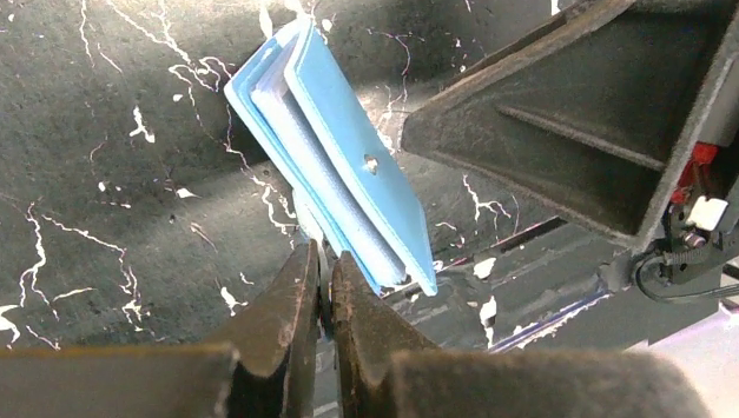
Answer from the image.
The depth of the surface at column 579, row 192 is 156 mm.
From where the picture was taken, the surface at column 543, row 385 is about 33 mm away.
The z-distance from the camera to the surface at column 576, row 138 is 145 mm.
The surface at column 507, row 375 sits 33 mm from the camera.
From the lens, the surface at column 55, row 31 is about 185 mm away.
